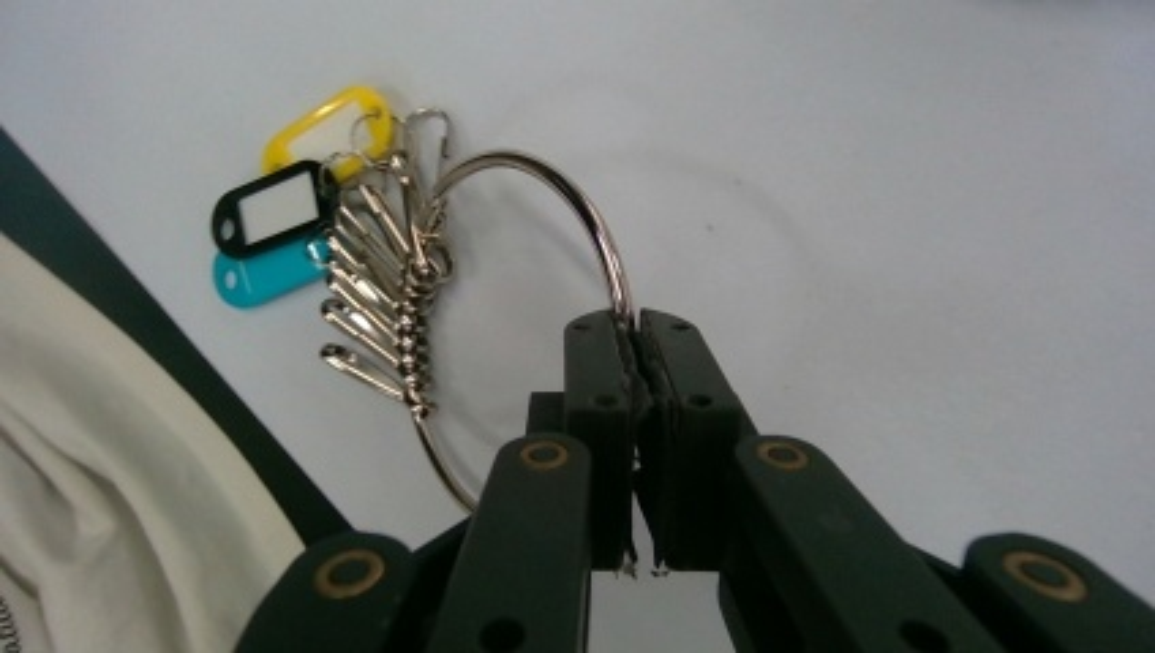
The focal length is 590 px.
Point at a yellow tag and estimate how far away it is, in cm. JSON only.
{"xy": [347, 129], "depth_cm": 16.9}
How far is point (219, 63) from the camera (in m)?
0.180
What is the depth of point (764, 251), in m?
0.152
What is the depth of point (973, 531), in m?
0.148
